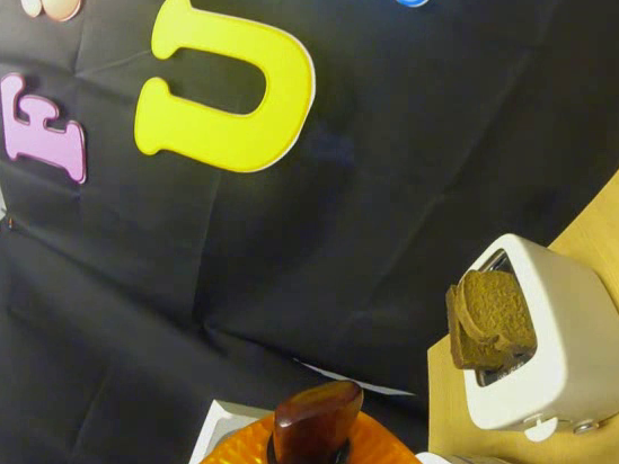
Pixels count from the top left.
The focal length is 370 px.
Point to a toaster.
547,350
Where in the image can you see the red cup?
not in view
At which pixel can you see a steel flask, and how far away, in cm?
no steel flask in this image
